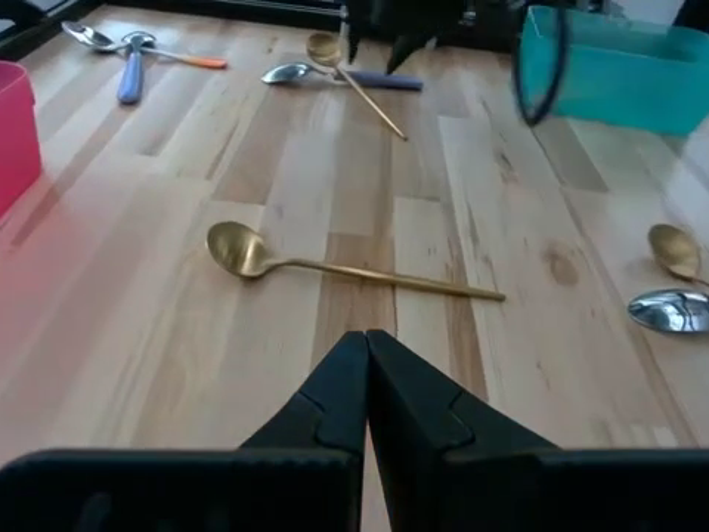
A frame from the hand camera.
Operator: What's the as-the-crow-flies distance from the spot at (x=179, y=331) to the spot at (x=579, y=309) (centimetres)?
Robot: 22.5 centimeters.
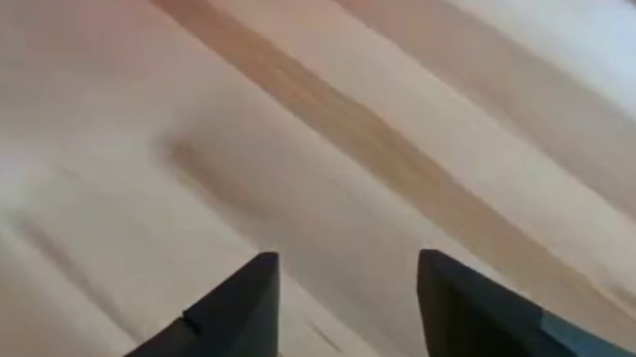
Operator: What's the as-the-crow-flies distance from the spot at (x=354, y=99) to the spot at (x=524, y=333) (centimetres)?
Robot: 12.3 centimeters.
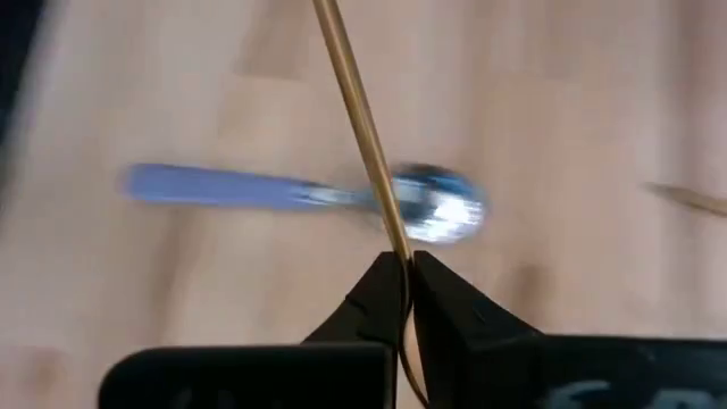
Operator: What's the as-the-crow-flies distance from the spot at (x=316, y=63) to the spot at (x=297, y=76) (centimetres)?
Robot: 1.2 centimeters.
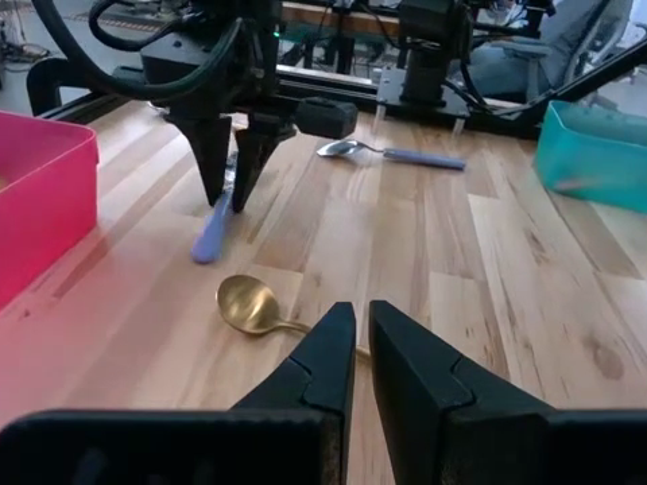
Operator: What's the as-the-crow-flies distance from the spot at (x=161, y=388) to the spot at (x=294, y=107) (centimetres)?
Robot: 20.1 centimeters.
